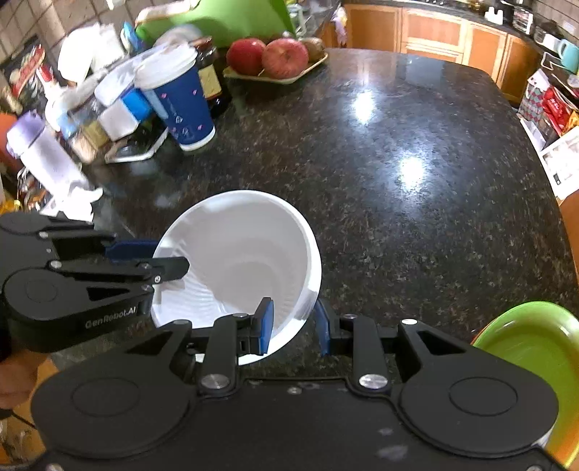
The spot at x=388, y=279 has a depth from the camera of 23.7 cm.
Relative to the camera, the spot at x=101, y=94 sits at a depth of 31.6 cm.
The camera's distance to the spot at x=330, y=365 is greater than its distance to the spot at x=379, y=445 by 16.8 cm.
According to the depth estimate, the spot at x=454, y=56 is 178.5 cm from the camera.
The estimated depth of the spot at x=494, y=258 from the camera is 22.8 cm.
